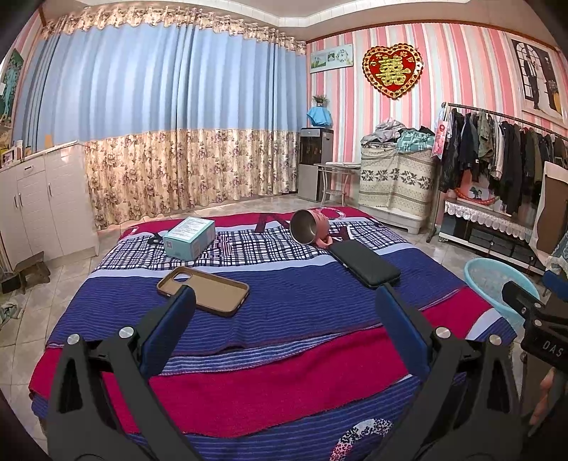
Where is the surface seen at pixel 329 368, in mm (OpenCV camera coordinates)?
(49, 156, 198)

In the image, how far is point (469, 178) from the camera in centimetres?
161.0

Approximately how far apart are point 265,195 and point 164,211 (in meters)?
1.415

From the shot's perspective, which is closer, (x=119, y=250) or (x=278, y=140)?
(x=119, y=250)

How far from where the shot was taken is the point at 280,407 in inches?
6.11

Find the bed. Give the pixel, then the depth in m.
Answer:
[270, 383], 0.183 m

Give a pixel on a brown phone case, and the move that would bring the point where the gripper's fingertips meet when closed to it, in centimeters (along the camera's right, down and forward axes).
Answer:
[203,291], offset (-12.7, 6.9, 19.0)

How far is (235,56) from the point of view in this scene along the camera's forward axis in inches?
82.92

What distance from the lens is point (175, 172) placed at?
2169 millimetres

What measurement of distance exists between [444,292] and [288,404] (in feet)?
1.040

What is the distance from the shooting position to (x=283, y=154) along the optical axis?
3017mm

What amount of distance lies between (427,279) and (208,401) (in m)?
0.403

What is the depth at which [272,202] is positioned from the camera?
9.353 ft

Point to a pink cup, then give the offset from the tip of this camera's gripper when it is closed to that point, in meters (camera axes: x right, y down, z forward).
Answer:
[312, 231], offset (0.064, -0.023, 0.346)

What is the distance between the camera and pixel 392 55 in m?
1.863

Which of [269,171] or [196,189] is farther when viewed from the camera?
[269,171]

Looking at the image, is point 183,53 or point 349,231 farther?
point 183,53

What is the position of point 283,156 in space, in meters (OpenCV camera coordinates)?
(0.001, -0.980, 3.031)

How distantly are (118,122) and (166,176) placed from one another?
84.1 centimetres

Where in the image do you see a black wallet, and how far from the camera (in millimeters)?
[364, 263], 386 millimeters

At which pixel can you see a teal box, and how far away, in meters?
(190,237), 0.402 meters

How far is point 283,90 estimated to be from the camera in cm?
268.9
